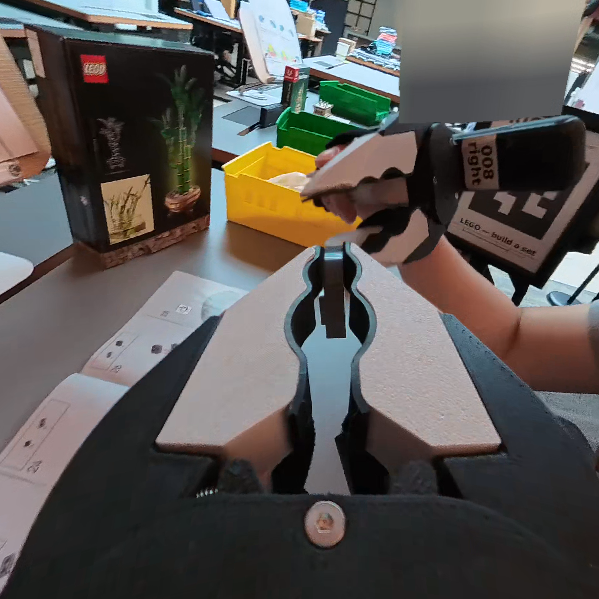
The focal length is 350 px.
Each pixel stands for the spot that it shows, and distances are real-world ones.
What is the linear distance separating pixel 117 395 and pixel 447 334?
13.63 inches

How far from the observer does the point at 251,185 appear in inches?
23.17

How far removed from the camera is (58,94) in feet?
1.21

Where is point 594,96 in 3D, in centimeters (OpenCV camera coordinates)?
(261.5, -180.1, 269.5)

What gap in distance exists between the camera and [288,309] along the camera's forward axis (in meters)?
0.10

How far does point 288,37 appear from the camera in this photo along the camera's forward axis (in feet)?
4.43

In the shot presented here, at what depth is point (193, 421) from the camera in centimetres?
7.3

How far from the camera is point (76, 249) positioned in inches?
20.37

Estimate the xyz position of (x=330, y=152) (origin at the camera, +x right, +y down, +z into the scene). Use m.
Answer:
(0.025, -0.108, 0.246)

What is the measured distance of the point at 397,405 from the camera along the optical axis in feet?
0.23

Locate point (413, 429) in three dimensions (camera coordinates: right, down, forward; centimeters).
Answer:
(2.2, 2.4, 6.6)

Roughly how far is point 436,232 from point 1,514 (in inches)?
14.62

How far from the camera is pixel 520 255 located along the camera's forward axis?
649mm

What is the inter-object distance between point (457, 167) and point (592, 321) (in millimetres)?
241

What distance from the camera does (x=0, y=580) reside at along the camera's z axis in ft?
0.84

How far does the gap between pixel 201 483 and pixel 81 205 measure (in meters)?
0.48

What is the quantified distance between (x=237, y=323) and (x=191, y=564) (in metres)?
0.05
